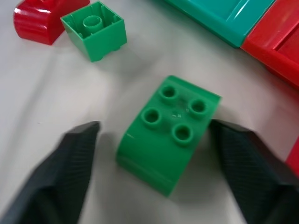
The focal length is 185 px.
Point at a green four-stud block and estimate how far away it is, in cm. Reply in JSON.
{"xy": [169, 133], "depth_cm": 8.1}
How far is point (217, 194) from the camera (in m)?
0.083
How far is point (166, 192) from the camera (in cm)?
8.0
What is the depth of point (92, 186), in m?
0.087
